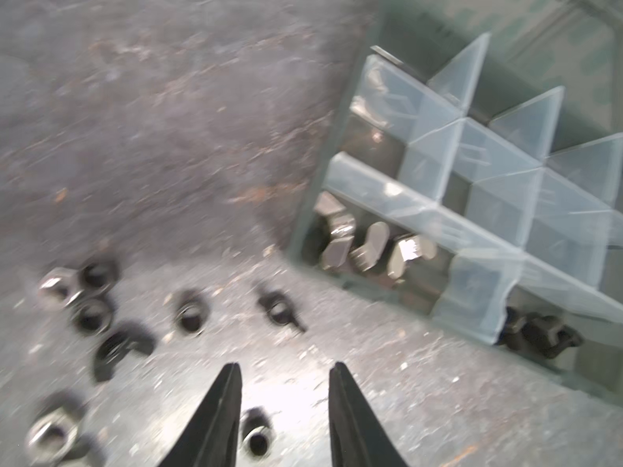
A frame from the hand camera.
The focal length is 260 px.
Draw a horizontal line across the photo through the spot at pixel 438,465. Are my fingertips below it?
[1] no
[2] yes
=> [1]
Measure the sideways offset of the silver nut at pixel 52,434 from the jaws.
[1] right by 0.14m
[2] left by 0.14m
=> [2]
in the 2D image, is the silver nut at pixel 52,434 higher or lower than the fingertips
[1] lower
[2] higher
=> [1]
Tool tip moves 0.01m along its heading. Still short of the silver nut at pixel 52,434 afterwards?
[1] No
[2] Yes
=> [2]
